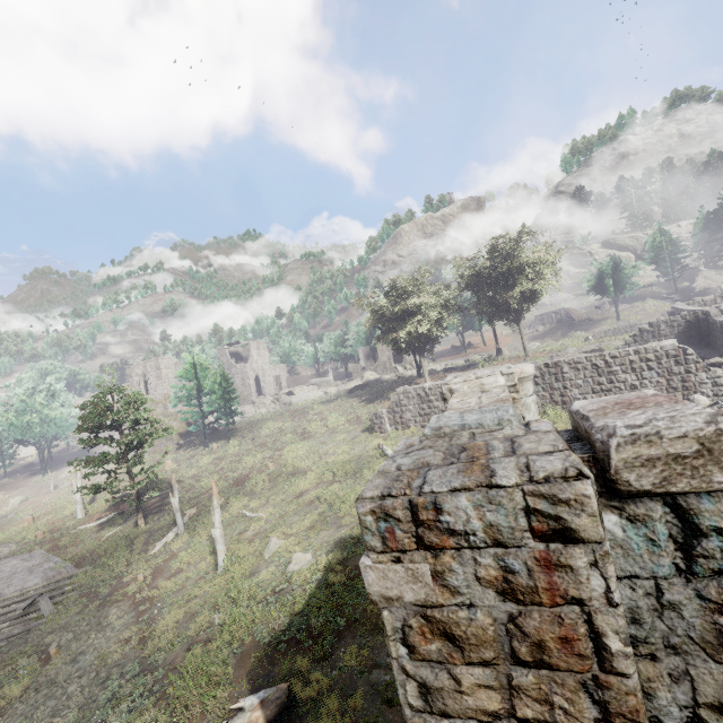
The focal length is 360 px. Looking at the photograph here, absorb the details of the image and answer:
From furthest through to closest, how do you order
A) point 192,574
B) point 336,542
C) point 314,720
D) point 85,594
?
point 85,594 → point 192,574 → point 336,542 → point 314,720

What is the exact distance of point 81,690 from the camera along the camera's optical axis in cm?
1082

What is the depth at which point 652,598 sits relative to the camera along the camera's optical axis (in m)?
2.03

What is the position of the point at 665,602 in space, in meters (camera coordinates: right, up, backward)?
(1.69, -1.34, -2.01)

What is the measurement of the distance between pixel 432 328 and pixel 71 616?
88.9 ft

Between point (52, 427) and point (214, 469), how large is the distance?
1342 inches

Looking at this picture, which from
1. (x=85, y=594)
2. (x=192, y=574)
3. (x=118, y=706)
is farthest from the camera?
(x=85, y=594)

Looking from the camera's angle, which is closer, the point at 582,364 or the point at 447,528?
the point at 447,528

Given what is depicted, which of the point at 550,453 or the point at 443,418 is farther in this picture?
the point at 443,418

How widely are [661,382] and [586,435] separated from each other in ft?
64.2

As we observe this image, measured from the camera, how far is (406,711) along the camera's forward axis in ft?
7.23

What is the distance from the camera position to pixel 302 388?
58.7 meters

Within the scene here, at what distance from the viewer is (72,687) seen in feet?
36.3

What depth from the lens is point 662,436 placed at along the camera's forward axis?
191cm

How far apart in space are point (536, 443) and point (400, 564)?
117 cm

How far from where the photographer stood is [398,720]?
7.07m

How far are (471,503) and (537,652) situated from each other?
85cm

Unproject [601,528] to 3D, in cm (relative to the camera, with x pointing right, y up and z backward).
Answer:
(120, -83, -181)

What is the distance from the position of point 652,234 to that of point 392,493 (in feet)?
261

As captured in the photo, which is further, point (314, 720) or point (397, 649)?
point (314, 720)

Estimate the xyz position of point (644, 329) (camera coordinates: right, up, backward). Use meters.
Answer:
(19.34, 2.20, -24.70)

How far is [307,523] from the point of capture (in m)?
16.3

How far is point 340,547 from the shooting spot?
13188 millimetres
